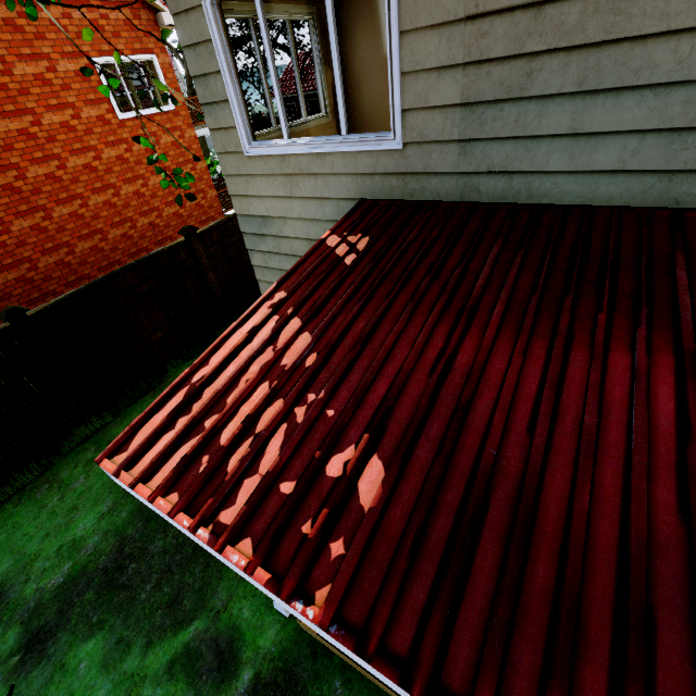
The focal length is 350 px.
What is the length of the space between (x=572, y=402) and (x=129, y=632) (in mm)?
5244

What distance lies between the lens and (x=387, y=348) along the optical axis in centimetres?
210

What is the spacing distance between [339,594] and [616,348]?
1.76m

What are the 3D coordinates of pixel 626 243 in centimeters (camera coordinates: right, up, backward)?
(190, 72, -237)

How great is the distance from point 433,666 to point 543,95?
335 cm

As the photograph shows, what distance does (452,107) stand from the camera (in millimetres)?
2812

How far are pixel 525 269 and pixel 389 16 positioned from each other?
7.23 ft

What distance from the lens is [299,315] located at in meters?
2.54

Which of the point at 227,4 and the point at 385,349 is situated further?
the point at 227,4

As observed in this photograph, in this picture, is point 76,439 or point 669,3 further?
point 76,439

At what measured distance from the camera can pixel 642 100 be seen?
2.27m

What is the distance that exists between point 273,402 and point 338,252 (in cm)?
159

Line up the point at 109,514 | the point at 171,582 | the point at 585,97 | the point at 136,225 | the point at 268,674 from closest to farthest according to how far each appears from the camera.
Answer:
1. the point at 585,97
2. the point at 268,674
3. the point at 171,582
4. the point at 109,514
5. the point at 136,225

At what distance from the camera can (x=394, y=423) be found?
1761 millimetres

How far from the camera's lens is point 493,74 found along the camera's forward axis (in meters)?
2.57

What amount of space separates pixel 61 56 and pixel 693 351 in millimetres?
13678

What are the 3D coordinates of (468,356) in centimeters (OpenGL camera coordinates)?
(68, -5, -197)

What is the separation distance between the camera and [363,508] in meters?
1.50

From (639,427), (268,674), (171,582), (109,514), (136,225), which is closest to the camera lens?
(639,427)

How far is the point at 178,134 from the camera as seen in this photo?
11789 mm

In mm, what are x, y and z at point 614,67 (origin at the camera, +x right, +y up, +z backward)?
(1720, 1804, -2242)

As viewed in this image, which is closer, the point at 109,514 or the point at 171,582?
the point at 171,582

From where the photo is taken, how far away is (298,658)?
11.9 ft
